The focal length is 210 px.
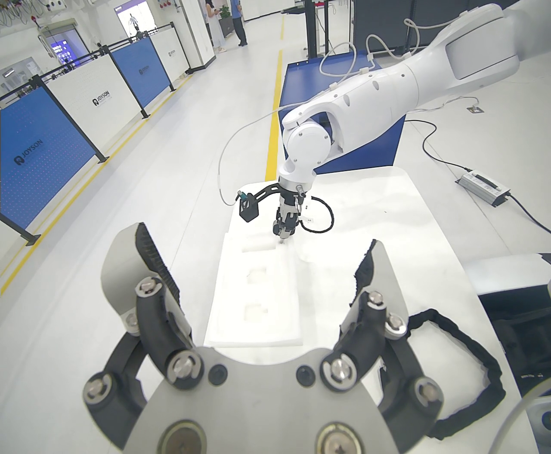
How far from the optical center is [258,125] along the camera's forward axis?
251.5 centimetres

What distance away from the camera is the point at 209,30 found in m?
5.490

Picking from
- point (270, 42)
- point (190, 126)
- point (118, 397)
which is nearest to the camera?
point (118, 397)

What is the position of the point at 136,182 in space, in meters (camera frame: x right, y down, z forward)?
(-1.439, -0.553, 2.287)

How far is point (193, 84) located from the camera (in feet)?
15.005

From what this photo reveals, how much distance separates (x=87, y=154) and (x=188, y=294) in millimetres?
2811

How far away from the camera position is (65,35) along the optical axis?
3.381m

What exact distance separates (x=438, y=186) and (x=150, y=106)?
16.246 feet

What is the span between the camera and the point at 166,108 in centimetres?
385.9

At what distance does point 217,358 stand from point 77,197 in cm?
329.8

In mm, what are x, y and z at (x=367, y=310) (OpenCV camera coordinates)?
(41, 31, 79)

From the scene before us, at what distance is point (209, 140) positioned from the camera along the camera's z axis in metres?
2.524

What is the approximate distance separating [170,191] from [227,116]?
1567 mm

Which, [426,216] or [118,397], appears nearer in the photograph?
[118,397]

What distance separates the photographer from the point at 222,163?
213.9 centimetres

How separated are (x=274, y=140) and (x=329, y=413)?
2393 millimetres

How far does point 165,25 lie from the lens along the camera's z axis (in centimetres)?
439.4

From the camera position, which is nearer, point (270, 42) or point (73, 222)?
point (73, 222)

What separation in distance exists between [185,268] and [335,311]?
1.147m

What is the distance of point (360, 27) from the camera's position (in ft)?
9.670

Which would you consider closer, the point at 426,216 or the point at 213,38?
the point at 426,216

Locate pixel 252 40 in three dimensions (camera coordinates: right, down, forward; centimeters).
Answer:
(-32.9, -575.2, 591.3)

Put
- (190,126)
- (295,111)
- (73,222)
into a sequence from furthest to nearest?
(190,126) > (73,222) > (295,111)
